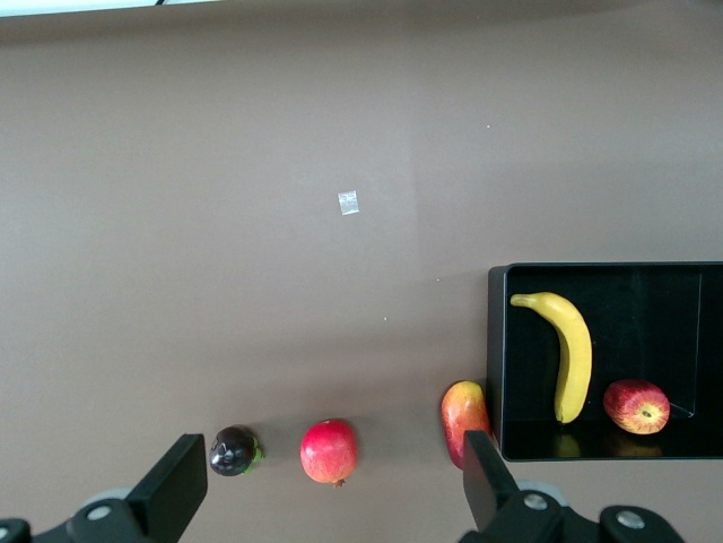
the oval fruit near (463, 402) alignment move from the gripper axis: right: 139 millimeters, down: 138 millimeters
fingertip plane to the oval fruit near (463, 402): 400 millimeters
